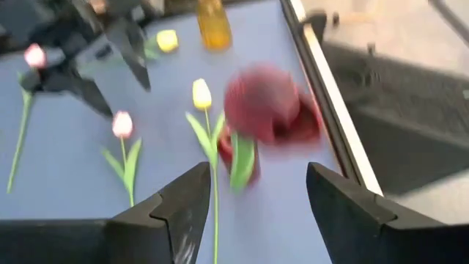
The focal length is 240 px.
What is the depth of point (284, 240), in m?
0.341
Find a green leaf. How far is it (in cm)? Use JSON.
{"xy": [111, 160], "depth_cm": 41.8}
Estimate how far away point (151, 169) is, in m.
0.414
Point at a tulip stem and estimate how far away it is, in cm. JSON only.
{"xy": [207, 121], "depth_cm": 43.9}
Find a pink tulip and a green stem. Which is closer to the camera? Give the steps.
Pink tulip: at (122, 125), depth ≈ 43.1 cm
Green stem: at (20, 139), depth ≈ 47.5 cm
Compare the depths: 43.1 < 47.5
Closer to the camera: pink tulip
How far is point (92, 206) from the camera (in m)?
0.397
